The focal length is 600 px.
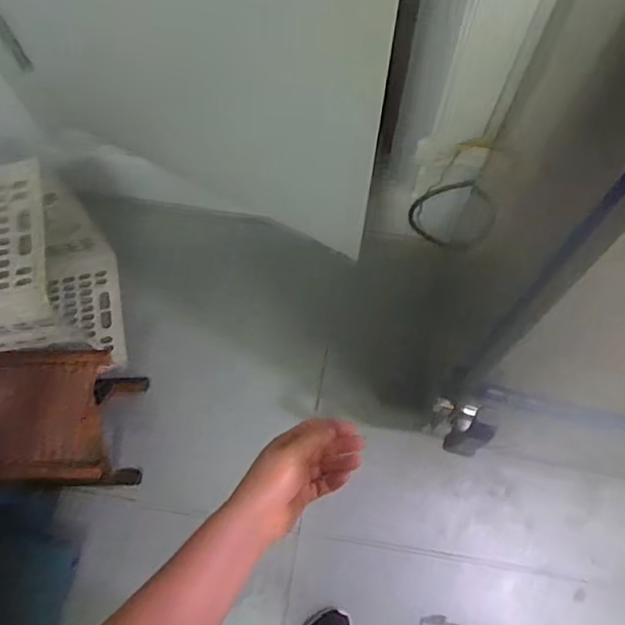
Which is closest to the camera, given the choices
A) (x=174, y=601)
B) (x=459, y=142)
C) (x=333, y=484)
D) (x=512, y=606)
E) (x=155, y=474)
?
(x=174, y=601)

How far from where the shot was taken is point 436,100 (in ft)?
3.732

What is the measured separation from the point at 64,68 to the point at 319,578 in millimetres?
1328

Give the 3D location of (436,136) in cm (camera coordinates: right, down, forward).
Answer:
(25.2, -35.8, 121.1)

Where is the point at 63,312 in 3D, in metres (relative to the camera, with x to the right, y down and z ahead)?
(-0.632, 0.001, 1.511)

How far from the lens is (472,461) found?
4.534 ft

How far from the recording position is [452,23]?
0.971m

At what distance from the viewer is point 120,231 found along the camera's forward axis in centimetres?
158.9

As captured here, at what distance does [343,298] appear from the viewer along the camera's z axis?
1.523 m

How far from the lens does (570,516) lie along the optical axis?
4.401ft

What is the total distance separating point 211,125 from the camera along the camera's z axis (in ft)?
5.873

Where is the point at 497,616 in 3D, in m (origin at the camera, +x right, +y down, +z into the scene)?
(0.412, 0.679, 1.332)

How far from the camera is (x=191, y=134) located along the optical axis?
176.5cm

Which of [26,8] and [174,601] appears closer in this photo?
[174,601]

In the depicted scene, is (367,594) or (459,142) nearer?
(459,142)

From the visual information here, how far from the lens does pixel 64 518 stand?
4.424 feet

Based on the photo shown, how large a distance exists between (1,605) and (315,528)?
690 millimetres

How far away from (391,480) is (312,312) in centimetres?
45.6

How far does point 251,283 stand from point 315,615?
791 mm

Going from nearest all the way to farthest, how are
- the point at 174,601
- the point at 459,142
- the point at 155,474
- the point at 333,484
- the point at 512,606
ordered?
the point at 174,601, the point at 333,484, the point at 459,142, the point at 512,606, the point at 155,474

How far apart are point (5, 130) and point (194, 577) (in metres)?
1.268

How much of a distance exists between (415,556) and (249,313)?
2.315 ft

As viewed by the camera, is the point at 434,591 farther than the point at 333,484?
Yes
